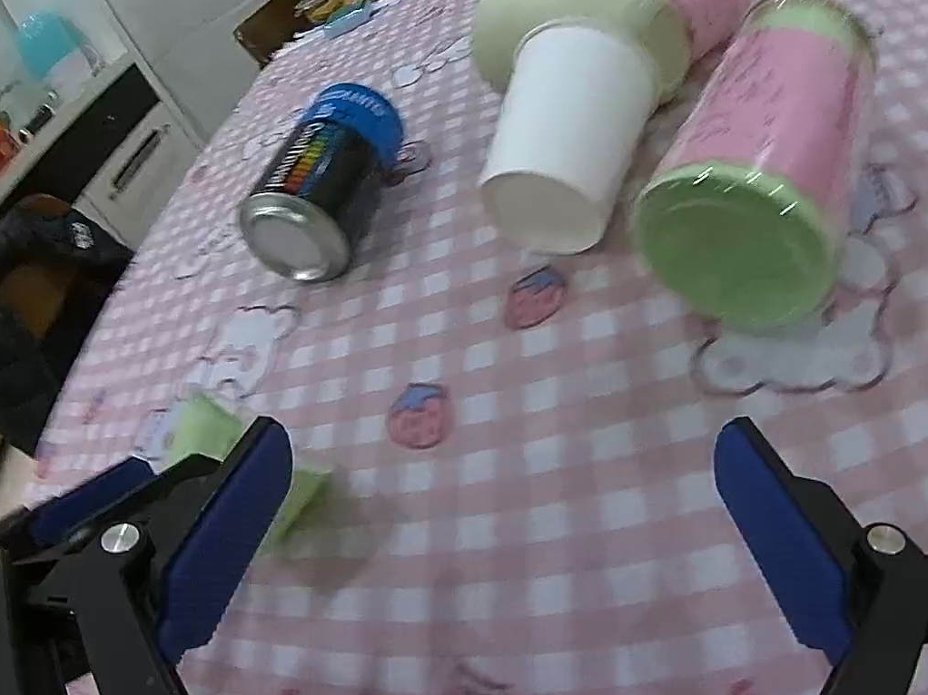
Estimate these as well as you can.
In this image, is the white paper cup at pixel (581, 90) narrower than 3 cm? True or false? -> false
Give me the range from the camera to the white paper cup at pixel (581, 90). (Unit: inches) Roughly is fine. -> Its depth is about 9 in.
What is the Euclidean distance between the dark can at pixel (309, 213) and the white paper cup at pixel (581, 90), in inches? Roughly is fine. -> They're about 5 in apart.
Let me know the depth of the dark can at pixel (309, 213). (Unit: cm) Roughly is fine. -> 26 cm or so.
